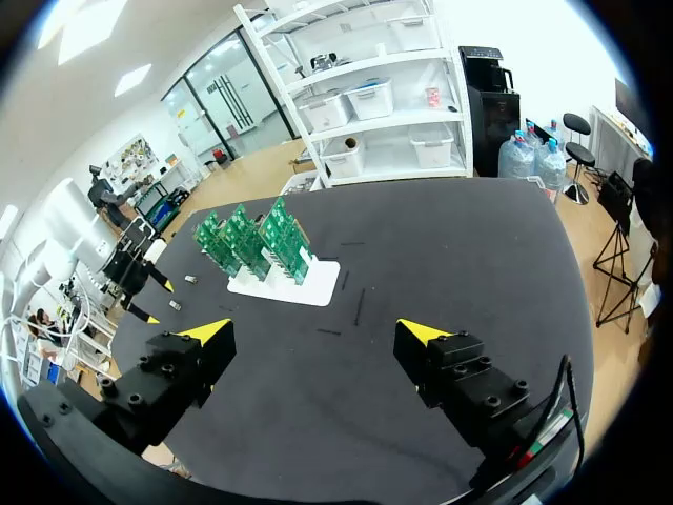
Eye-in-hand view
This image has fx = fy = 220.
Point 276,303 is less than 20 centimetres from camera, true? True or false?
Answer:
false
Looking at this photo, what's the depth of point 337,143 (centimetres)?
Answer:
163.1 centimetres
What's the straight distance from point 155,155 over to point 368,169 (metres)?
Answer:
4.281 metres
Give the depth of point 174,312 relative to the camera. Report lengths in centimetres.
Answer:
44.1 centimetres
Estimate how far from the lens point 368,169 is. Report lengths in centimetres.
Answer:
159.9 centimetres
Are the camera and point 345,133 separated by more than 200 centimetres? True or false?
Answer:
false
